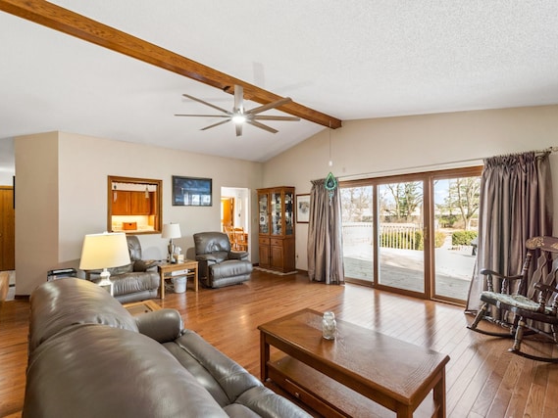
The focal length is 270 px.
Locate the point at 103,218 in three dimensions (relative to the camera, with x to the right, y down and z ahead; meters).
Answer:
(-3.10, 0.17, 4.57)

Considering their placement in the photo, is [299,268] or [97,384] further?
[299,268]

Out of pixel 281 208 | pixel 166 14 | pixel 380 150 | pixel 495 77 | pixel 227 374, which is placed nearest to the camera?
pixel 227 374

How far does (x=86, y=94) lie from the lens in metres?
3.24

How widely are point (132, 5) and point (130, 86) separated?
4.78 feet

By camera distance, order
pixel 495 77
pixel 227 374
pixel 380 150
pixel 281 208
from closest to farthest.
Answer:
pixel 227 374
pixel 495 77
pixel 380 150
pixel 281 208

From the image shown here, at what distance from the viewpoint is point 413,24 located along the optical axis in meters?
1.96

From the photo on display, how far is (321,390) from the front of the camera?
6.40 ft

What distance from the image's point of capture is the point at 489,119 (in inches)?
147

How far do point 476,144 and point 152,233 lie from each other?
5.56 metres

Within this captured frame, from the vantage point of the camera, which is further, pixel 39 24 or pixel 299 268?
pixel 299 268

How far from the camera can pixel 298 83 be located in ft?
10.8

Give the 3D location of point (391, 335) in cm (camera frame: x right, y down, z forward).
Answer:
(126, 142, 307)

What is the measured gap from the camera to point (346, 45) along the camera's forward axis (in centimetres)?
230

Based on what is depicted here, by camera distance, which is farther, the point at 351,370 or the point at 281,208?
the point at 281,208

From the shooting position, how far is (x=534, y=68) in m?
2.37

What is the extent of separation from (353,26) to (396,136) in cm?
297

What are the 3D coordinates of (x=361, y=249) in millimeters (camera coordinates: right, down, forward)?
(1596, 788, 5321)

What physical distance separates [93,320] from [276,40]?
2400 millimetres

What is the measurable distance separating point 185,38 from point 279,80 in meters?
1.19

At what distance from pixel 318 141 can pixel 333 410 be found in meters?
4.97

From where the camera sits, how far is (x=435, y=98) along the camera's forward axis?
341 centimetres

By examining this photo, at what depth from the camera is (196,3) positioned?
6.24 feet
